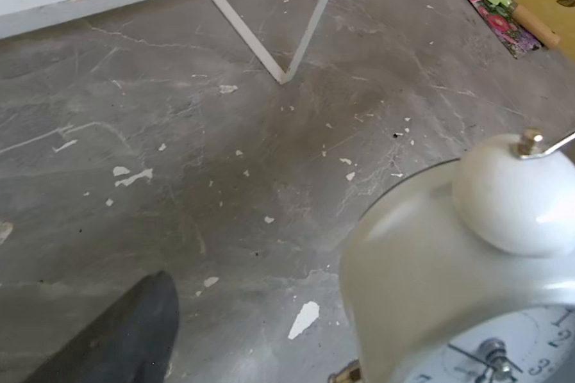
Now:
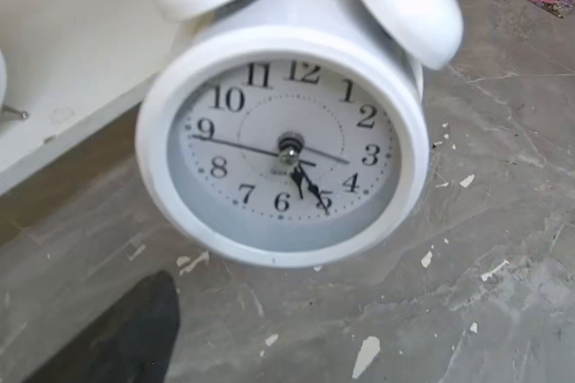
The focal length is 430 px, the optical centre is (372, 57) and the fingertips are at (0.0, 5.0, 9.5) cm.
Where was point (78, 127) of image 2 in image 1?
out of view
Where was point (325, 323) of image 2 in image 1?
[269, 278]
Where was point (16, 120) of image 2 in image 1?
out of view
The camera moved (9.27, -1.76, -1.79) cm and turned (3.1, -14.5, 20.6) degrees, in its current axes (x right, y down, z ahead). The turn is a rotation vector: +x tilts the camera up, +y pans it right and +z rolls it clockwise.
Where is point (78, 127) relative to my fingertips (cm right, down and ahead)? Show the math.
Same point in image 1: out of view, so can't triangulate
Depth by eye ≈ 22.7 cm
Right of the camera ≈ -15.6 cm
Down from the camera ≈ 3.5 cm
From the fingertips = (right, down, depth) - fingertips = (-15.6, 3.5, 22.7) - (0.0, 5.0, 9.5) = (-15.6, -1.5, 13.2) cm
Between the fingers? no
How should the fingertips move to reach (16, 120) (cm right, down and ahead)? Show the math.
Same point in image 1: out of view, so can't triangulate
Depth by eye ≈ 22.7 cm
Right of the camera ≈ -18.9 cm
Down from the camera ≈ 3.1 cm
From the fingertips = (right, down, depth) - fingertips = (-18.9, 3.1, 22.7) - (0.0, 5.0, 9.5) = (-18.9, -1.9, 13.2) cm
Between the fingers? no
